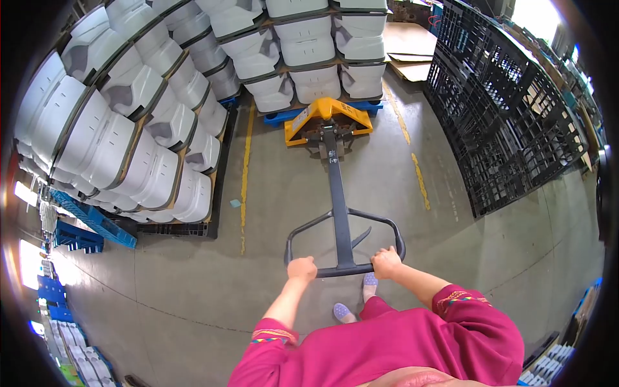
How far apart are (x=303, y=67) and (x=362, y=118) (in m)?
0.558

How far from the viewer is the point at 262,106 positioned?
1428mm

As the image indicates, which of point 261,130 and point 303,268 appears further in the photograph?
point 261,130

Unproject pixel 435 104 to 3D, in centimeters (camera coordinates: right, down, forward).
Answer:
(114.8, -85.3, 143.1)

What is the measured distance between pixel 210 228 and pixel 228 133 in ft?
2.858

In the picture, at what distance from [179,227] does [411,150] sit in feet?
6.687

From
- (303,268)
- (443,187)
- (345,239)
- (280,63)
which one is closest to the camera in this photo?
(303,268)

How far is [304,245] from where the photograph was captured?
1.305 m

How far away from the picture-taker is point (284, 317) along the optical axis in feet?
1.281

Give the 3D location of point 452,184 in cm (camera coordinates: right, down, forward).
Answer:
(109.0, -9.2, 125.4)

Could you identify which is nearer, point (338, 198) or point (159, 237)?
point (338, 198)

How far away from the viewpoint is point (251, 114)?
1.758 meters

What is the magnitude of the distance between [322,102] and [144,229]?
75.17 inches

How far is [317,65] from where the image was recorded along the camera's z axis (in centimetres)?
111.8

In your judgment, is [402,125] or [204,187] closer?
[204,187]

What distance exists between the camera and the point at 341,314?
3.433 feet

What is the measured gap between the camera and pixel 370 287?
3.517 ft

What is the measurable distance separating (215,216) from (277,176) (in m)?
0.574

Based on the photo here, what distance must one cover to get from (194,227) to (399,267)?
153.7cm

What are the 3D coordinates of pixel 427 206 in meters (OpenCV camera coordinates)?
(0.826, 0.071, 1.240)

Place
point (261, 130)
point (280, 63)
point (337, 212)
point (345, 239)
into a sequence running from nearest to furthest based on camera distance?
1. point (345, 239)
2. point (337, 212)
3. point (280, 63)
4. point (261, 130)

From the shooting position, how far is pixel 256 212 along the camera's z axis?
56.30 inches

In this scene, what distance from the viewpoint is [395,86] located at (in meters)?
1.643
